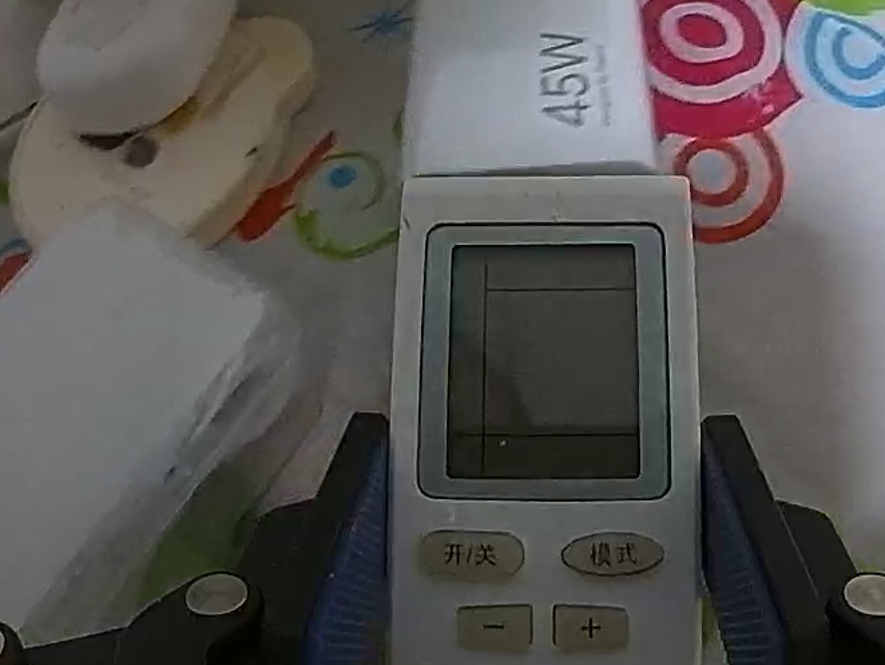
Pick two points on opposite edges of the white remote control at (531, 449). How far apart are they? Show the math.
Real size: about 4.2 cm
Endpoints: (392, 449), (699, 451)
Apparent size = sqrt((699 - 392)^2 + (451 - 449)^2) = 307 px
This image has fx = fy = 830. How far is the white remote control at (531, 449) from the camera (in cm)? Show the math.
Depth = focal length * real size / apparent size = 830 * 4.2 / 307 = 11.4 cm
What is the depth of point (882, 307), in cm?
14.9
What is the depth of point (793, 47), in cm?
18.1
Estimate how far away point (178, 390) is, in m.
0.12
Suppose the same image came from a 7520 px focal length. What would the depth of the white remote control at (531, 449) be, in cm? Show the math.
Depth = focal length * real size / apparent size = 7520 * 4.2 / 307 = 102.9 cm
